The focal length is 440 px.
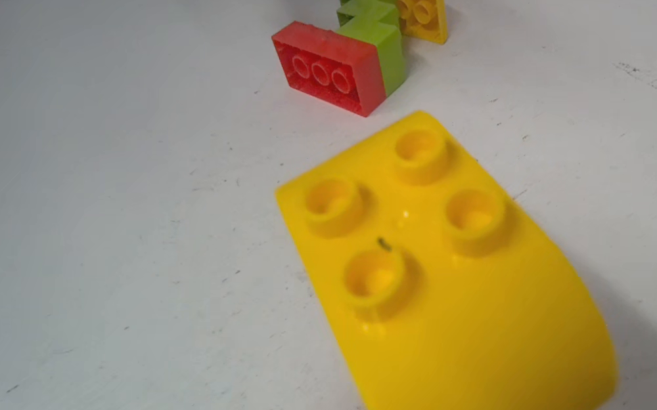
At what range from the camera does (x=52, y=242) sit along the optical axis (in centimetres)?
22.6

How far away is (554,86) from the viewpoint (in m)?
0.222

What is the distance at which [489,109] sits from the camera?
22.1 centimetres

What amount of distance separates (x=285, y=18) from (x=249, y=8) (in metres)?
0.038

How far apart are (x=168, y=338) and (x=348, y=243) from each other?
12.5 cm

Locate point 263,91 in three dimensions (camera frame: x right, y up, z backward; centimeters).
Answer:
(-3.6, 6.3, -27.1)

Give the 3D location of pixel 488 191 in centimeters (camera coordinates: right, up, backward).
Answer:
(2.9, 0.2, -7.6)

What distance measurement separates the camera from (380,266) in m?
0.073

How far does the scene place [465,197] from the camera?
0.077 meters

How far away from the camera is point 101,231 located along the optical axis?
224mm

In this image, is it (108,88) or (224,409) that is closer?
(224,409)

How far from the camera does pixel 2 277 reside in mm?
218

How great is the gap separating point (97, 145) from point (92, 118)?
0.028 m

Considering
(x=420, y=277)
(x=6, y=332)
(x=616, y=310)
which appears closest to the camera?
(x=420, y=277)

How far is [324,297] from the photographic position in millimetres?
73

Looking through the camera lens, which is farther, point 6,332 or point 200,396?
point 6,332

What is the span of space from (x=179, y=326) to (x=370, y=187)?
125 mm

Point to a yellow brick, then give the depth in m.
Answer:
(450, 306), 0.065 m
